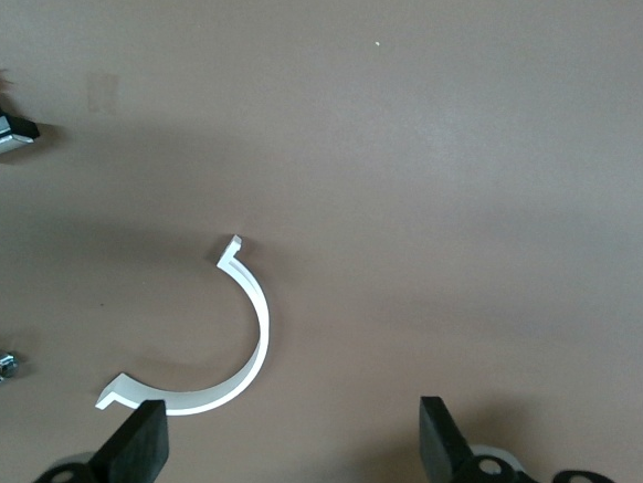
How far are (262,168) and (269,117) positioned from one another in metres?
0.041

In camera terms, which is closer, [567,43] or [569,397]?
[567,43]

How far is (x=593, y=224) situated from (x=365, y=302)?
9.19 inches

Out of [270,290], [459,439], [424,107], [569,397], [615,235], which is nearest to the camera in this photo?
[459,439]

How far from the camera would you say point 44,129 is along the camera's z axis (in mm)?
330

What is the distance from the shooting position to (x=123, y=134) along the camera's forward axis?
1.109 ft

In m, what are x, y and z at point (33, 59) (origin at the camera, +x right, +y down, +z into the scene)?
(-0.214, -0.135, 0.317)

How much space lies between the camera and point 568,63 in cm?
36.7

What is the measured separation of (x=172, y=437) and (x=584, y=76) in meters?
0.504

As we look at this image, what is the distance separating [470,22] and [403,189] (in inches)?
5.70

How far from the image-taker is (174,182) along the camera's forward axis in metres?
0.352

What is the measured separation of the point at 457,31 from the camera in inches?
13.75

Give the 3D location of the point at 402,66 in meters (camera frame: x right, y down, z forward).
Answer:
(0.067, -0.143, 0.351)

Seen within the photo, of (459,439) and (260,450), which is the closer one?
(459,439)

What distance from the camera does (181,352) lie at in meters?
0.390

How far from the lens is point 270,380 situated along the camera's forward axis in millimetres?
409

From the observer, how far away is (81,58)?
321mm

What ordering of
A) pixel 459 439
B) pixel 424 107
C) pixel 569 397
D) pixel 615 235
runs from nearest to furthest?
pixel 459 439
pixel 424 107
pixel 615 235
pixel 569 397

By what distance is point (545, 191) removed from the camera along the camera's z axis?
1.293 feet

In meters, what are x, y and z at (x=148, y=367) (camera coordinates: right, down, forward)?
(-0.159, 0.116, 0.390)

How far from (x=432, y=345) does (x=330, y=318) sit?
107mm

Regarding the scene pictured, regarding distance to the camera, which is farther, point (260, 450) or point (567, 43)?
point (260, 450)

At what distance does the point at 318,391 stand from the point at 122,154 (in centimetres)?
27.9
